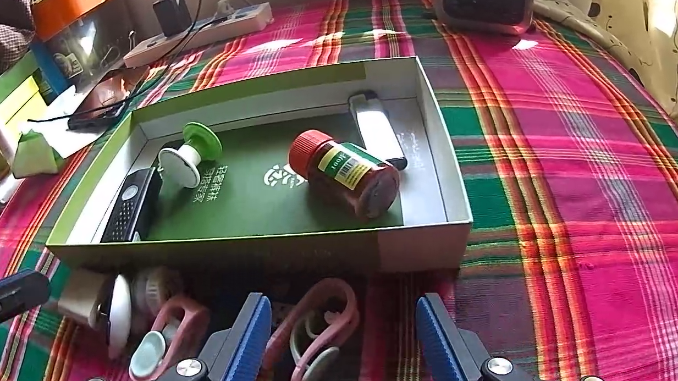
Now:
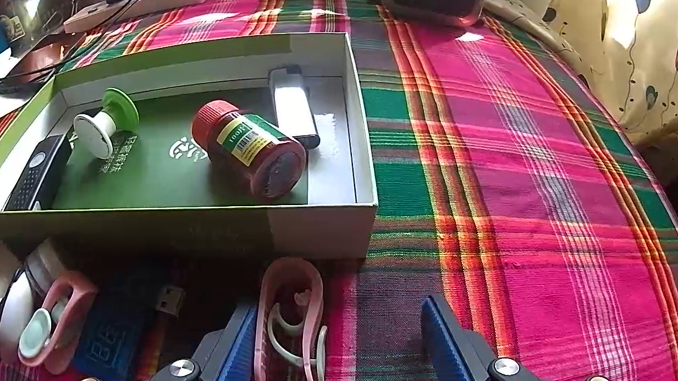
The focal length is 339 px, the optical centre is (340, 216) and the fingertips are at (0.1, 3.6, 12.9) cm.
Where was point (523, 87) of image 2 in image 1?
[580, 91]
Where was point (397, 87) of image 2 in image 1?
[467, 104]
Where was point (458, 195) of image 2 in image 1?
[534, 205]
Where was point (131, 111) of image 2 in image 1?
[214, 142]
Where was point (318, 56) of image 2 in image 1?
[392, 80]
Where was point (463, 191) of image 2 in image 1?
[539, 200]
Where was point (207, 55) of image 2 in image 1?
[284, 85]
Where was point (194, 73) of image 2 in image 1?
[273, 103]
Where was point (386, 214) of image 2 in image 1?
[474, 227]
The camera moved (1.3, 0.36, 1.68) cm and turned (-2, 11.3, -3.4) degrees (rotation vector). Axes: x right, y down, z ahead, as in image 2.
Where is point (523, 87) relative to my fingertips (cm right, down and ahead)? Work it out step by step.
Match in image 1: (580, 91)
Lens distortion: too large to triangulate
Depth by eye ≈ 25.2 cm
Right of the camera ≈ 16.1 cm
Down from the camera ≈ -11.3 cm
From the fingertips = (right, down, depth) − fingertips = (16.1, -11.3, 25.2) − (0.1, 3.6, 12.9) = (16.0, -14.9, 12.3) cm
Is that point where the fingertips would close? no
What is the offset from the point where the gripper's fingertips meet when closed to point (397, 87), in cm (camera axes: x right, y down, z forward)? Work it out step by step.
Match in image 1: (467, 104)
Lens distortion: too large to triangulate
Depth by eye ≈ 22.9 cm
Right of the camera ≈ 4.1 cm
Down from the camera ≈ -9.2 cm
From the fingertips = (right, down, depth) − fingertips = (4.1, -9.2, 22.9) − (0.1, 3.6, 12.9) = (4.0, -12.8, 10.0) cm
Is that point where the fingertips would close? no
